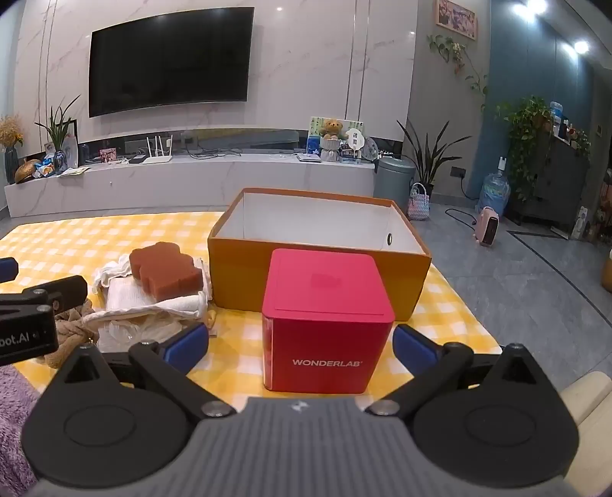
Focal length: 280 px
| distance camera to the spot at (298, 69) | 166.8 centimetres |
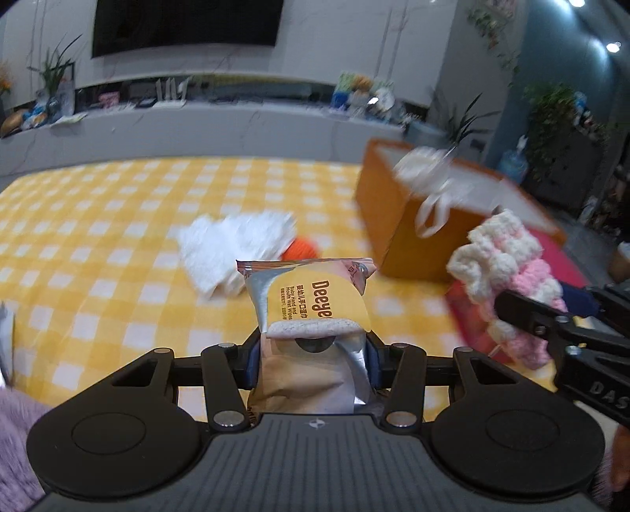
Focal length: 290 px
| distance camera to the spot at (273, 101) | 169.6 centimetres |
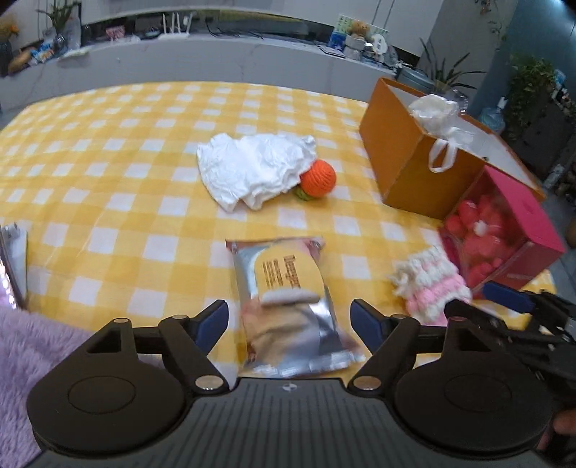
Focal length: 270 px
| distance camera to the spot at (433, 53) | 154.3 centimetres |
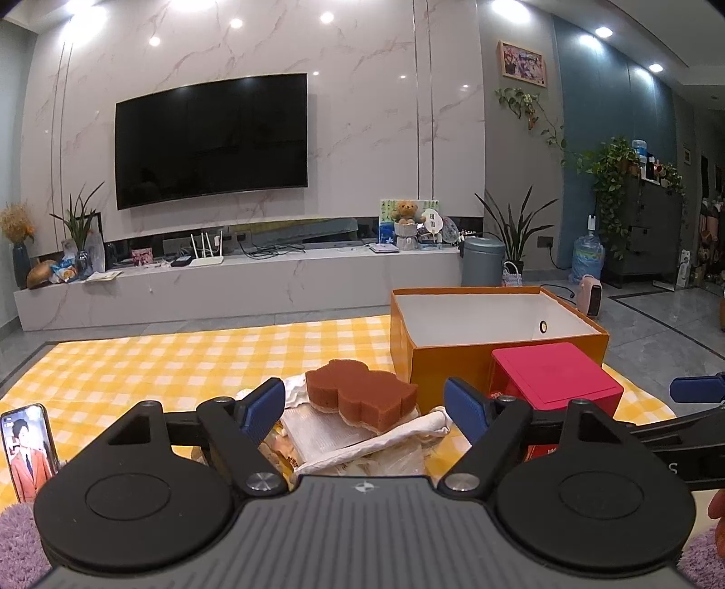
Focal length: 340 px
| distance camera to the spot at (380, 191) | 203.0 centimetres |
